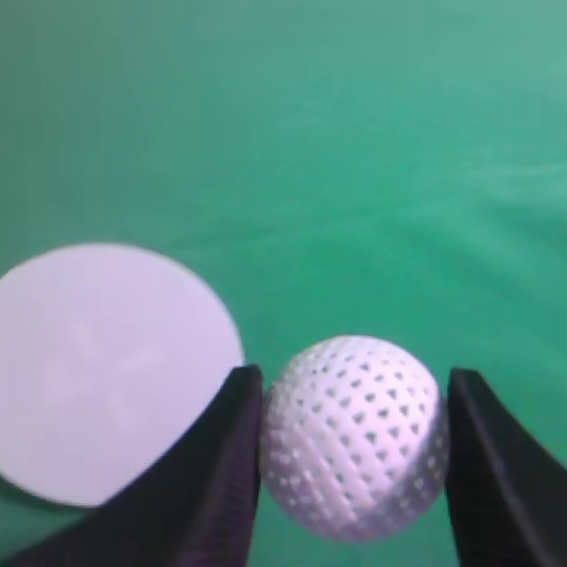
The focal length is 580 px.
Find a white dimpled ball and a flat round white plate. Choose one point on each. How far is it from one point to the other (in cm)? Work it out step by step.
White dimpled ball: at (356, 437), depth ≈ 9.9 cm
Flat round white plate: at (95, 366), depth ≈ 25.1 cm
Difference across the image ≈ 11.1 cm
Depth difference = 25.1 − 9.9 = 15.2 cm
Total distance = √(difference across the image² + depth difference²) = √(11.1² + 15.2²) = 18.8 cm
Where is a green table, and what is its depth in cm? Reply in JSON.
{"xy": [502, 212], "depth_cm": 26.3}
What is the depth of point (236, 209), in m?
0.260
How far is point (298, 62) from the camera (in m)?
0.258
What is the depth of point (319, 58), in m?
0.259
